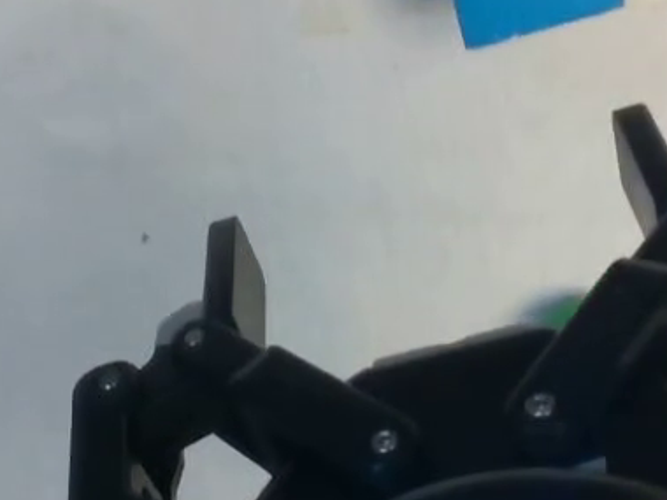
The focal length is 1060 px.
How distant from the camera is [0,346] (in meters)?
0.468

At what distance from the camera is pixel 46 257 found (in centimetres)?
44.4

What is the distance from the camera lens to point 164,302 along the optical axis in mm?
456

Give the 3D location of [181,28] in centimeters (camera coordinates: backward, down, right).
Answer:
(-39.5, -8.0, -5.5)

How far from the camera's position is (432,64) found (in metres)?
0.401

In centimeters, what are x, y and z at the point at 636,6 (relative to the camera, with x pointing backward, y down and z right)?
(-39.0, -8.5, 10.6)

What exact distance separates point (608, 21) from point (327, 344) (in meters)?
0.174

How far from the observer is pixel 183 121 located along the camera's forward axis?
0.413 m

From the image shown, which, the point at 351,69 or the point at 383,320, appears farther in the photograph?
the point at 383,320

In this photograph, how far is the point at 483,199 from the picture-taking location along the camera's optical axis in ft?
1.408

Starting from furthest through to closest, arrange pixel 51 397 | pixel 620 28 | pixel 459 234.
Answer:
pixel 51 397 > pixel 459 234 > pixel 620 28

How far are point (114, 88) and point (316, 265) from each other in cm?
10.8

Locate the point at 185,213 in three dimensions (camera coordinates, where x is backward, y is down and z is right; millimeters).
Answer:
(-433, -15, -60)

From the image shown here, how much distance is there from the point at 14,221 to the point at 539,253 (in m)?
0.215

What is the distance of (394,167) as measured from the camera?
0.422m

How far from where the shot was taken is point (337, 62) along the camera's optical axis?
1.315 feet

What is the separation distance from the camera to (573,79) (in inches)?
15.92

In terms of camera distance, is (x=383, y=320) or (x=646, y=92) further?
(x=383, y=320)

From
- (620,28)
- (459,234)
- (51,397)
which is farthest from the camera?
(51,397)

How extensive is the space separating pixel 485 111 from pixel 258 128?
86mm

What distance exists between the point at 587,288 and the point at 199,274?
163 mm
